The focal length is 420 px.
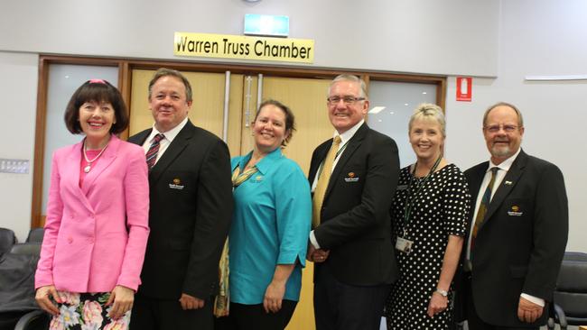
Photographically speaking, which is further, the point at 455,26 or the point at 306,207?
the point at 455,26

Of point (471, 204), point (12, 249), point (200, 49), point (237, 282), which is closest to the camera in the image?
point (237, 282)

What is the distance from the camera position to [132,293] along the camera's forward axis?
150cm

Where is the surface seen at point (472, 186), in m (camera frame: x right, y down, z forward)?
(0.97, 0.11, 2.29)

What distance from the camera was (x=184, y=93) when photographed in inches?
72.8

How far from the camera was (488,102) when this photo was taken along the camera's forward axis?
4117 mm

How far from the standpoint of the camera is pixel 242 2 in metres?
3.96

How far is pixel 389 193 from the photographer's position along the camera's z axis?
191cm

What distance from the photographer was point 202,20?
3.93m

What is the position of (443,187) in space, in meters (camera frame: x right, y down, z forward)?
(0.71, 0.11, 2.00)

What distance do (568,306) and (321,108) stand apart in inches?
101

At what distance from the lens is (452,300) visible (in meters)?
2.04

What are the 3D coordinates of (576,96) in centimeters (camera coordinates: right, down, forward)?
(273, -67, 408)

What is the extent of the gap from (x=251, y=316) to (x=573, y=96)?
12.7ft

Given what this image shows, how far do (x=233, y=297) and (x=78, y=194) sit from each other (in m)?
0.77

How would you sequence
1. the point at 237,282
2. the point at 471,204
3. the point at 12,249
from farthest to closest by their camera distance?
the point at 12,249
the point at 471,204
the point at 237,282

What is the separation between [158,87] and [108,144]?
37cm

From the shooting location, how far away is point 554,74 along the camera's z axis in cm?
411

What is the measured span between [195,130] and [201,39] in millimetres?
2300

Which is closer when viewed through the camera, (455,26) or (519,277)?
(519,277)

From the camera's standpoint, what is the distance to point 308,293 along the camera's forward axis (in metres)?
3.99

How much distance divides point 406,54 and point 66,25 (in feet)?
10.4

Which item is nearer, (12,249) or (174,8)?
(12,249)
